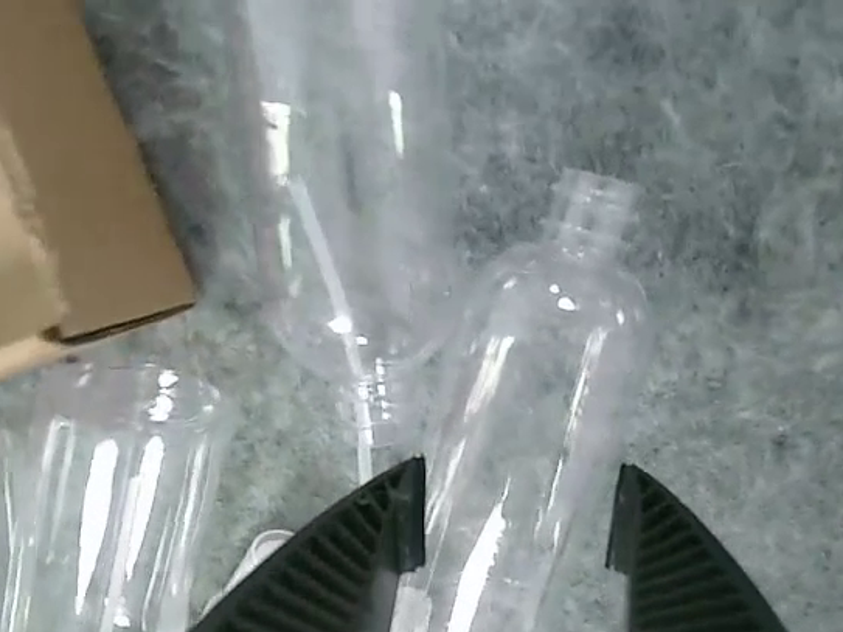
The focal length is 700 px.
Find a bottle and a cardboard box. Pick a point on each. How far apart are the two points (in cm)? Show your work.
Bottle: pixel (539, 365), depth ≈ 17.0 cm
Cardboard box: pixel (84, 263), depth ≈ 14.6 cm
Gap in the image plane ≈ 9.8 cm
Depth gap = 17.0 - 14.6 = 2.4 cm
Straight-line distance = √(gap in the image plane² + depth gap²) = √(9.8² + 2.4²) = 10.1 cm
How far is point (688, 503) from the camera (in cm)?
17.4
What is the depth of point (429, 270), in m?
0.172
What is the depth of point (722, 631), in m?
0.091
